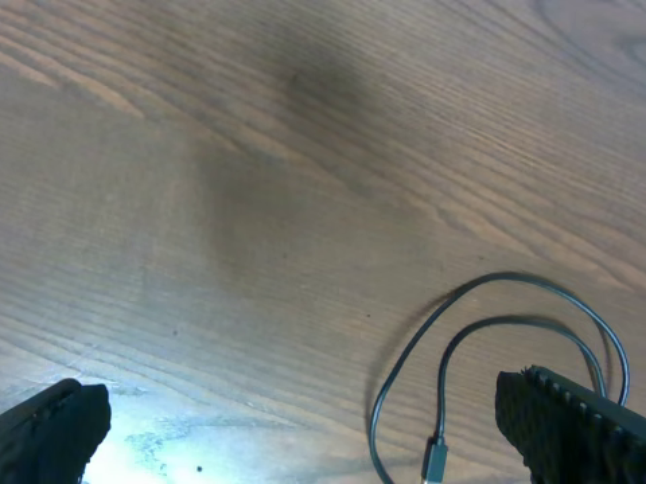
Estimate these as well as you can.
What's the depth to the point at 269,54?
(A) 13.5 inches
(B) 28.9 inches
A
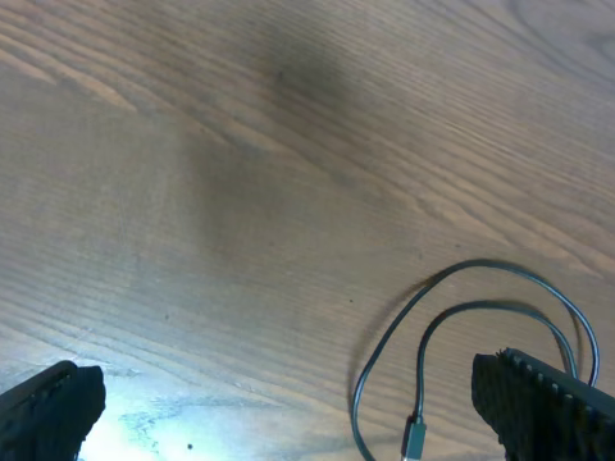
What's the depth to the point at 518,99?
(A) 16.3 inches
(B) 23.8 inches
A
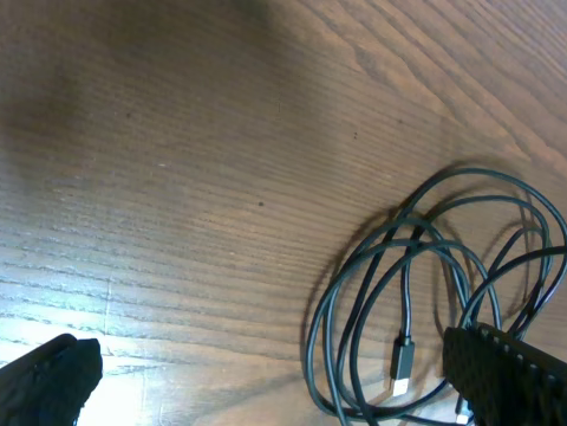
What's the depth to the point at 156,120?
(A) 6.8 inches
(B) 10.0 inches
A
